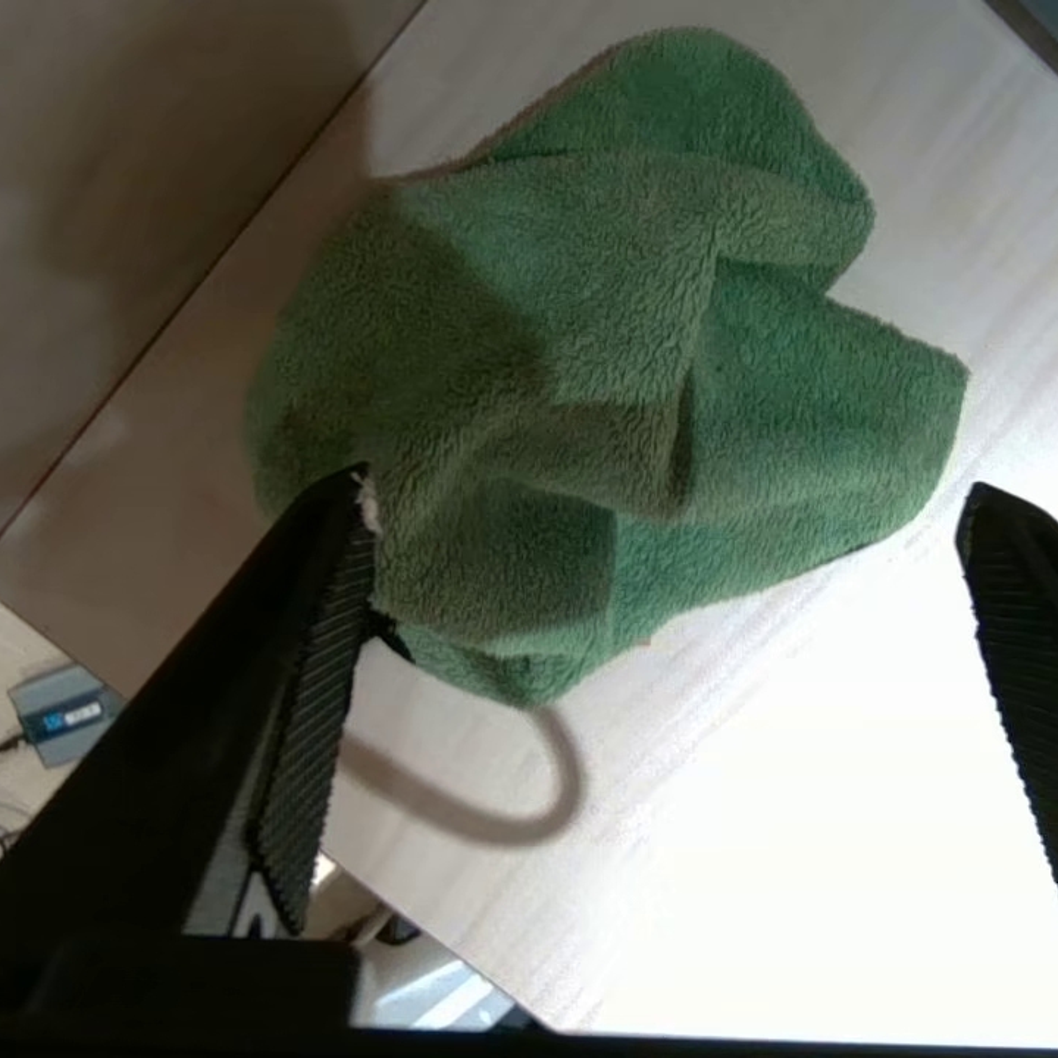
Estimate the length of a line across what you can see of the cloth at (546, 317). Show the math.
Physical span ≈ 13.0 cm
Endpoints: (458, 161), (708, 604)
Span in the image = √((708 − 458)² + (604 − 161)²) = 509 px
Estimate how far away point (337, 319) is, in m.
0.203
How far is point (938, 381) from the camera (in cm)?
24.3
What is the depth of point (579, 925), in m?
0.303
